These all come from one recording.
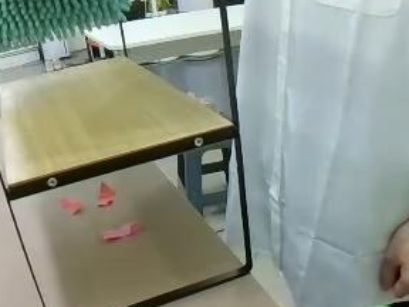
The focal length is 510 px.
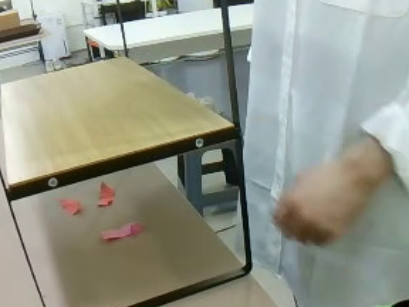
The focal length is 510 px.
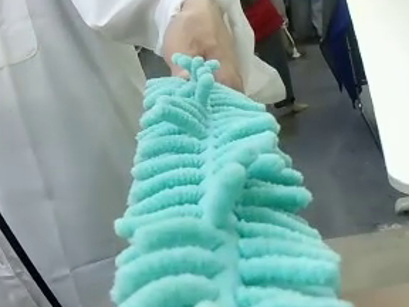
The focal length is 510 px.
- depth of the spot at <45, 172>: 62.9 centimetres
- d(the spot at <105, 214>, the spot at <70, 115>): 14.2 centimetres
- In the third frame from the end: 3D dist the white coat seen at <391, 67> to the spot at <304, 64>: 11.1 centimetres
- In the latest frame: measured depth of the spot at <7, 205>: 63.5 centimetres
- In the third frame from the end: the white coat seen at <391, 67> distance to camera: 51.6 centimetres
